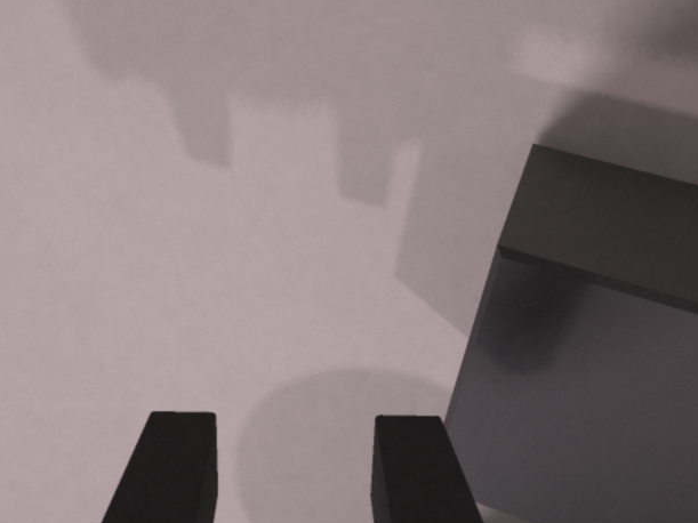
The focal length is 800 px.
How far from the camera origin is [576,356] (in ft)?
0.340

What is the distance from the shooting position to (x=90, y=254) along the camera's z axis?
17.7 cm

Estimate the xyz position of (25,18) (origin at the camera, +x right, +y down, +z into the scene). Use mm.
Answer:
(-64, -48, 155)

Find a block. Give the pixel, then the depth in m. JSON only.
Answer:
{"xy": [626, 356], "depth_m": 0.101}

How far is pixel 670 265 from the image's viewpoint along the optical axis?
104 mm

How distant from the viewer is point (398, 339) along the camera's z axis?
162 mm

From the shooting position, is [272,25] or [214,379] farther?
[214,379]

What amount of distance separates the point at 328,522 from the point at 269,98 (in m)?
0.103

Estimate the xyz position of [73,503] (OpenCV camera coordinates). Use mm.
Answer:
(-77, 68, 220)

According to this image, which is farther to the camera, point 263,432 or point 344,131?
point 263,432

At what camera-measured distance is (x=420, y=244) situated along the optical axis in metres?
0.151

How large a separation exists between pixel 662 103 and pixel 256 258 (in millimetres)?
81

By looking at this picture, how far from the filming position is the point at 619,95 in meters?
0.129

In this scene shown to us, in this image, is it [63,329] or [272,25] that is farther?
[63,329]

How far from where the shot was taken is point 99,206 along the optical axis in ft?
0.559

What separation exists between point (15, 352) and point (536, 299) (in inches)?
5.82

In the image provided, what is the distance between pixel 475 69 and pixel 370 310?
0.052 meters

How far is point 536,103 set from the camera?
133 mm
